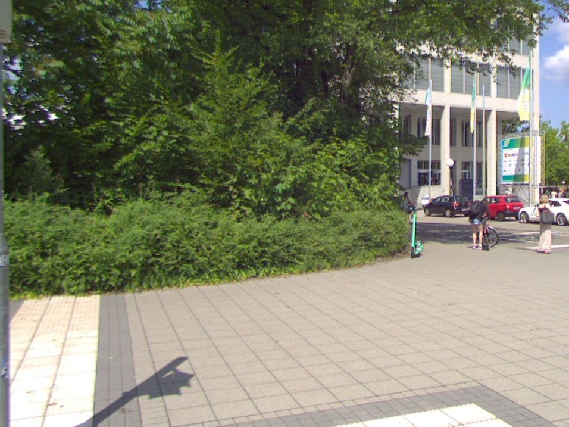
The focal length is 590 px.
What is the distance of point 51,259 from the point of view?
337 inches

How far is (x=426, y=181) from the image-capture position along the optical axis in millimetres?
56619

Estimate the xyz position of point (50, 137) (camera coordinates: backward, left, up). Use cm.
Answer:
(-981, 361, 115)

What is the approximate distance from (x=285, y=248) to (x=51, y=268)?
3639mm

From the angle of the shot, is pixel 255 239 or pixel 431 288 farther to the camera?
pixel 255 239

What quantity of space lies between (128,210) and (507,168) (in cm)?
3410

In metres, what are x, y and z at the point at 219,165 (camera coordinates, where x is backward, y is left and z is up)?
(-11.04, 1.15, 0.85)

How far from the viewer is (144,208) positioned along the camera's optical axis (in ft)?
31.6

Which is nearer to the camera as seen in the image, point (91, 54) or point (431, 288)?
point (431, 288)

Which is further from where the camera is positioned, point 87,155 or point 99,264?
point 87,155

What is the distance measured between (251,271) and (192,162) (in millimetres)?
2482

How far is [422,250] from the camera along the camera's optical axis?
49.9ft

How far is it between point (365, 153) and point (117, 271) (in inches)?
360

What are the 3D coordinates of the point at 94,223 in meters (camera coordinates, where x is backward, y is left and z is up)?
(-8.90, 2.67, -0.13)

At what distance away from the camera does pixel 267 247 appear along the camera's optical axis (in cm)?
969

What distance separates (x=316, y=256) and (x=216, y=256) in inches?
86.2

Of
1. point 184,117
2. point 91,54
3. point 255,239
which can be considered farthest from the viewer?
point 184,117

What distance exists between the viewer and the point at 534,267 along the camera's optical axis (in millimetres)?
11589

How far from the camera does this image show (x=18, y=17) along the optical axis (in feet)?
10.4

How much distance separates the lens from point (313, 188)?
1319 centimetres

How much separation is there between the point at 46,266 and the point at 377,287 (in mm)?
4571

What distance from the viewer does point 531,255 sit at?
14420mm

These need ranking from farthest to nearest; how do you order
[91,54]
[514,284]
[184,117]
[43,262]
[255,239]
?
[184,117] > [91,54] > [255,239] > [514,284] > [43,262]
